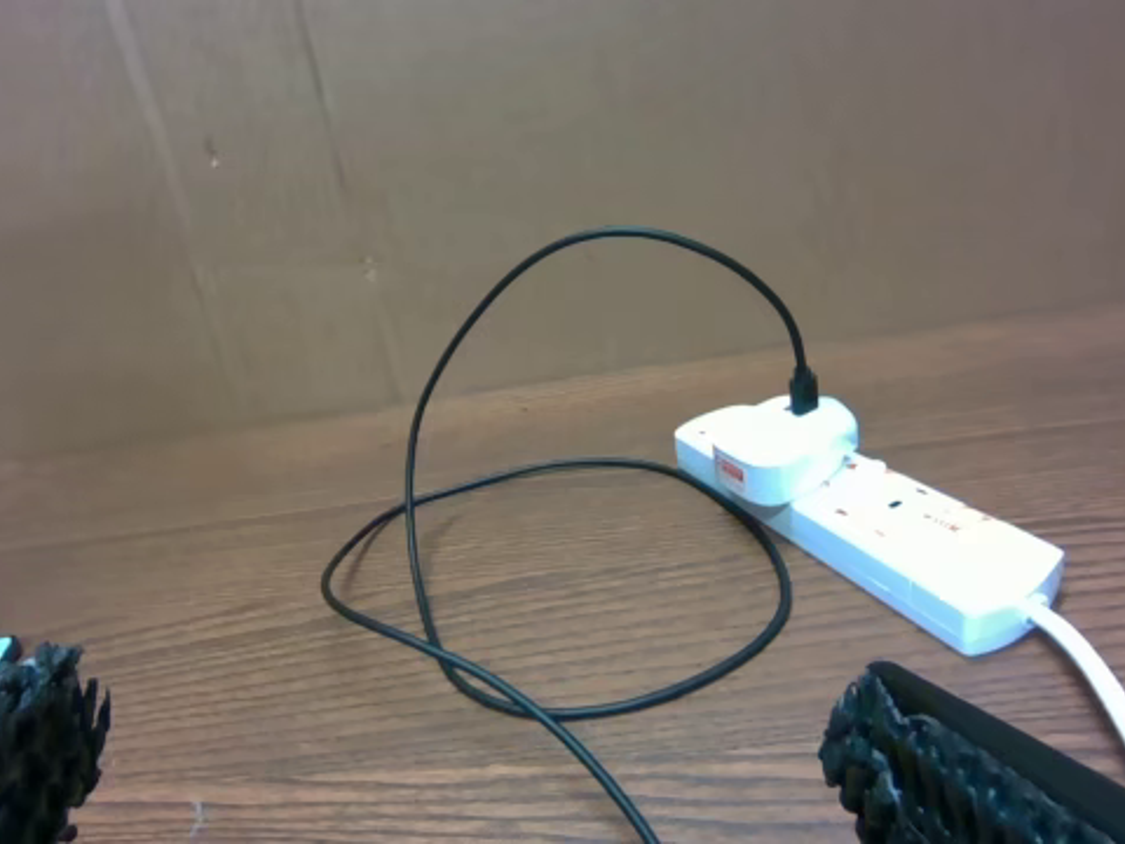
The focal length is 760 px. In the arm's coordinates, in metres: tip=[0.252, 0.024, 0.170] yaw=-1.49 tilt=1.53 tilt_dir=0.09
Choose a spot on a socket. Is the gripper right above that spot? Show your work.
Socket: pixel (903, 533)
Where the gripper would land: below the image
Gap right in the image: about 0.159 m
Gap up in the image: about 0.217 m
Image right, in the arm's axes = (cos(yaw), sin(yaw)) = (cos(-1.49), sin(-1.49)) = (0.081, -0.997)
Image up, in the arm's axes = (-sin(yaw), cos(yaw)) = (0.997, 0.081)
Move = gap right * image right + gap up * image up = 0.159 * (0.081, -0.997) + 0.217 * (0.997, 0.081) = (0.229, -0.141) m
New position = tip + move = (0.252, 0.024) + (0.229, -0.141) = (0.481, -0.117) m
Distance to move = sqrt(0.229^2 + (-0.141)^2) = 0.269 m
Lined up (within 0.02 m)? 0.269 >= 0.02, so no
